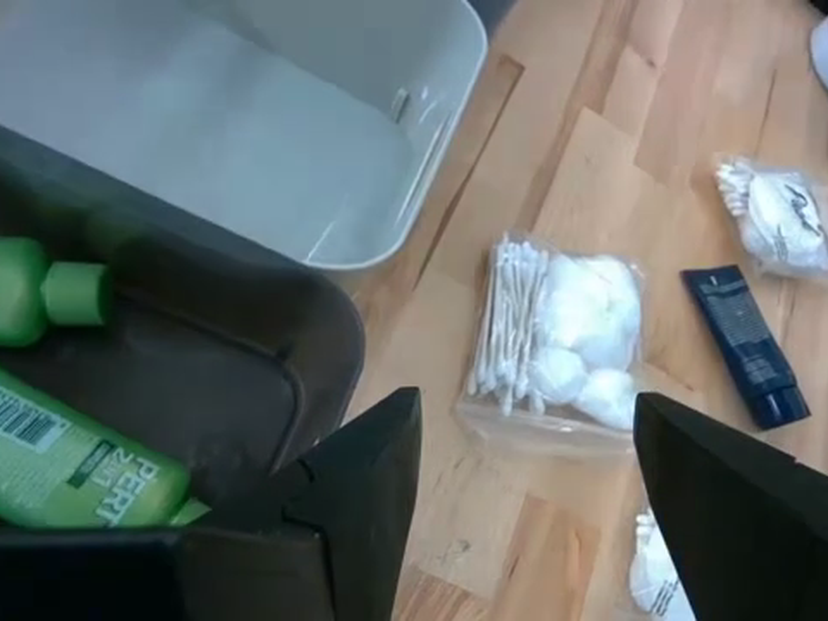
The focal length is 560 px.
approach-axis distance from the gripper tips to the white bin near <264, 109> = 18.7 cm
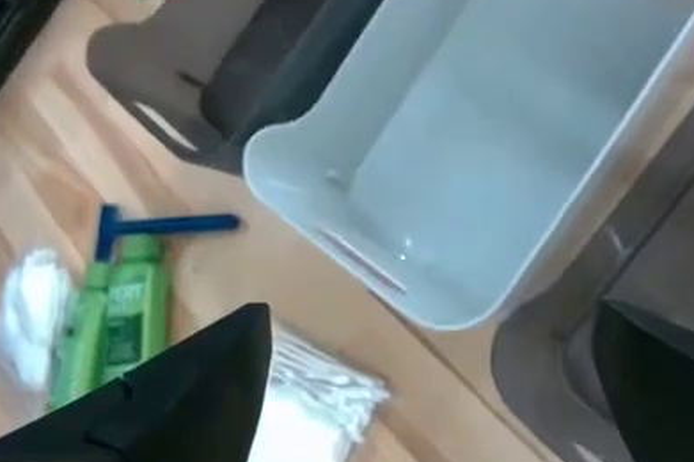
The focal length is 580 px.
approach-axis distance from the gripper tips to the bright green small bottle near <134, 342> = 20.0 cm
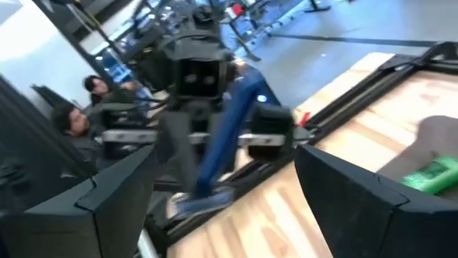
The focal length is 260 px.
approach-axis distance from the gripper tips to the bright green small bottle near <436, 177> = 20.1 cm
